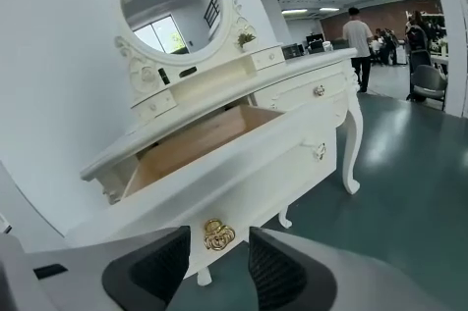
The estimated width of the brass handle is 3.1 centimetres.
